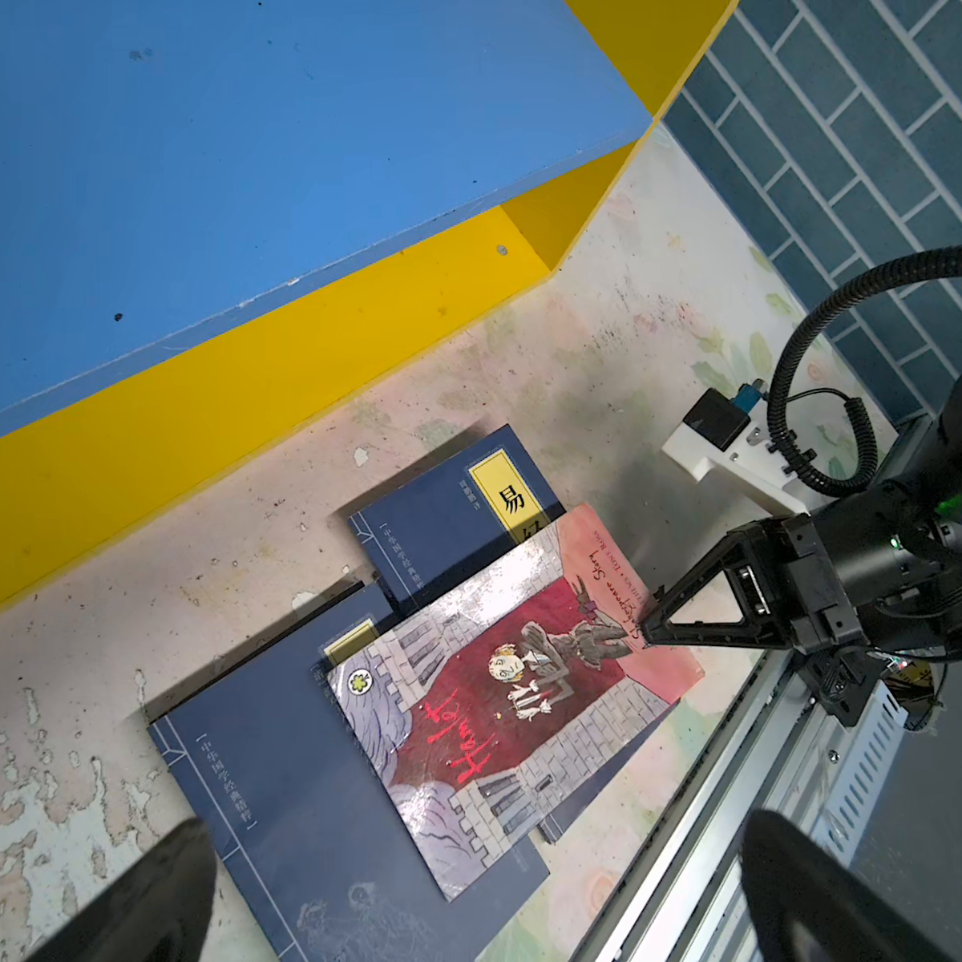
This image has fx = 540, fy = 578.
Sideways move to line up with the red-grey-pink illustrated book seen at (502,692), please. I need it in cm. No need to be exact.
right 2 cm
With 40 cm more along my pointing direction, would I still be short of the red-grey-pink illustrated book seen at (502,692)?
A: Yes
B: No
B
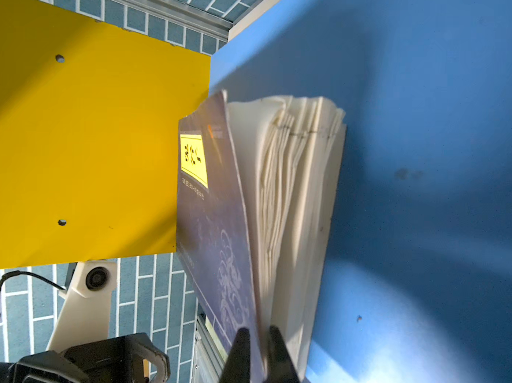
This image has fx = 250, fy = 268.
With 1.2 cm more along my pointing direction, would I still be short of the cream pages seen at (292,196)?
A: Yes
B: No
A
